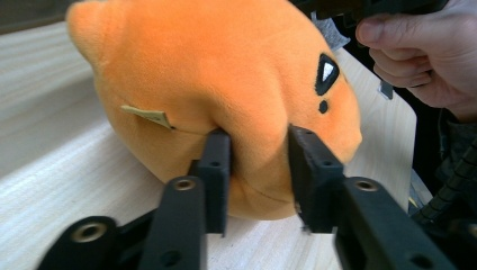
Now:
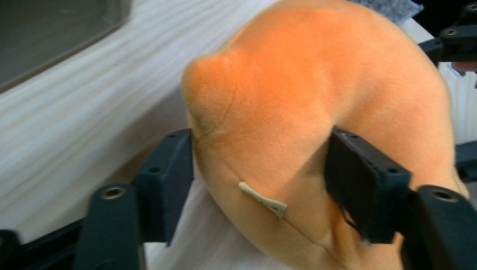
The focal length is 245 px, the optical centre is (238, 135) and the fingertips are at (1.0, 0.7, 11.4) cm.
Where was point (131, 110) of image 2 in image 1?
[63, 80]
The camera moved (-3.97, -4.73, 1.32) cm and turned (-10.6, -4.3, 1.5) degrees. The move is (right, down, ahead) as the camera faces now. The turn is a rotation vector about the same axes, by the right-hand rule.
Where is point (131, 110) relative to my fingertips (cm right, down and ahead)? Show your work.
In image 1: (63, 80)
Lens distortion: small
Corrected for the turn = (63, 80) rotated by (10.6, 4.3, -1.5) degrees = (78, 38)
Shift in y = 38 − 110 = -72 px
Pixels from centre = 38 − 135 = -97 px
Depth = (focal length × move down − pixels from centre × move ahead) ÷ shift = (245 × (-4.73) − (-97) × 1.32) ÷ (-72) = (-1158.85 − (-128.04)) ÷ (-72) = -1030.81 ÷ (-72) = 14.3 cm
Right of the camera = (x − centre x) × depth ÷ focal length = (131 − 238) × 14.3 ÷ 245 = -6.2 cm
Down from the camera = (y − centre y) × depth ÷ focal length = (110 − 135) × 14.3 ÷ 245 = -1.5 cm
Offset = (right, down, depth) − fingertips = (-6.2, -1.5, 14.3) − (1.0, 0.7, 11.4) = (-7.2, -2.2, 2.9) cm
Between the fingers? no
